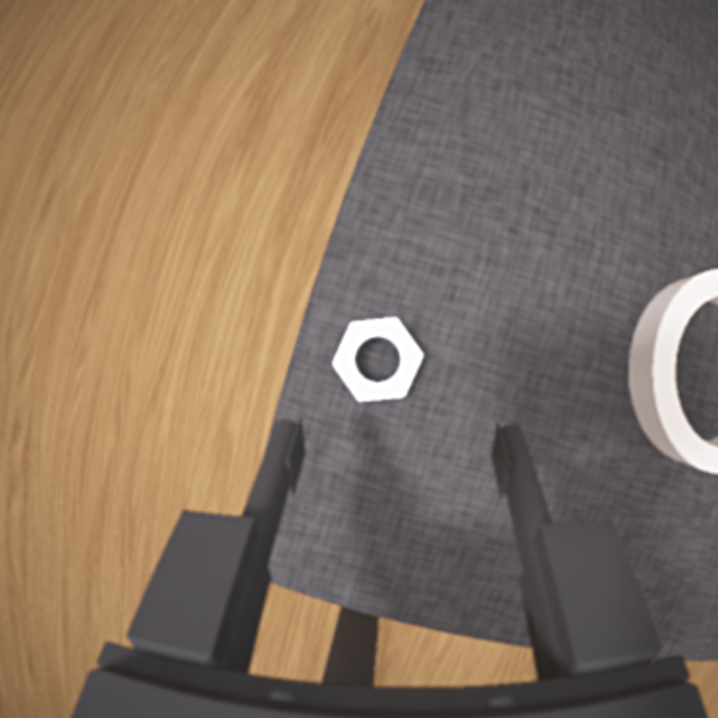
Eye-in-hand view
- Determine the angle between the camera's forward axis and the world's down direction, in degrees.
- Around 5°
